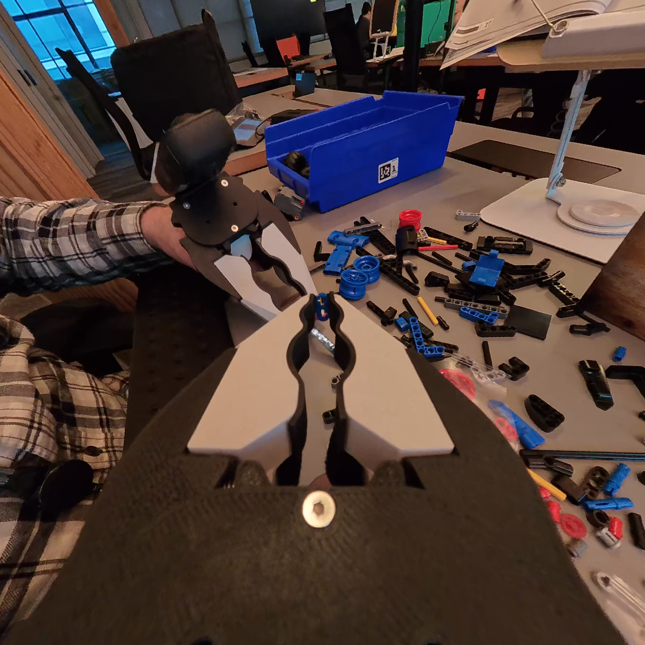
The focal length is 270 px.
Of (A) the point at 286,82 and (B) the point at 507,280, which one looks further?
(A) the point at 286,82

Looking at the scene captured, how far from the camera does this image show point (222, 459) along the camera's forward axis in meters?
0.061

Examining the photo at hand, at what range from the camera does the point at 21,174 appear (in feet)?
1.509

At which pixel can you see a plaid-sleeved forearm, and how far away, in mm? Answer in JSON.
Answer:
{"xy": [70, 237], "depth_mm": 303}

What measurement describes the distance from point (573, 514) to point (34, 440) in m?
0.345

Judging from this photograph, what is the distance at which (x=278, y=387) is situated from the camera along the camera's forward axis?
79mm

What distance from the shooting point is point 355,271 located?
0.309 metres

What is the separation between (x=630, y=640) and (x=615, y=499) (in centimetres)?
6.1

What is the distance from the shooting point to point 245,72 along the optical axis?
1779mm

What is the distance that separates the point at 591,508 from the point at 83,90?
684.2 cm

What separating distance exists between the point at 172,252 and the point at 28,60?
6075 mm

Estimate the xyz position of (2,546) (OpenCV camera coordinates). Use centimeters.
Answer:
(-18.8, 13.2, 15.9)

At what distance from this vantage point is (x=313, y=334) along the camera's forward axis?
0.269m

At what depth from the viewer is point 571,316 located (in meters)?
0.247

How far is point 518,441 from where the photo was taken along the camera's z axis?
0.605 ft

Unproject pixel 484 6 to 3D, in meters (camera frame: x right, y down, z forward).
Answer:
(0.191, -0.371, 0.318)

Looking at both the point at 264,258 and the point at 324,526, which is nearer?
the point at 324,526

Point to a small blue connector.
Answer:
[321,307]

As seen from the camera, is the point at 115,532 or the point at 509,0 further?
the point at 509,0
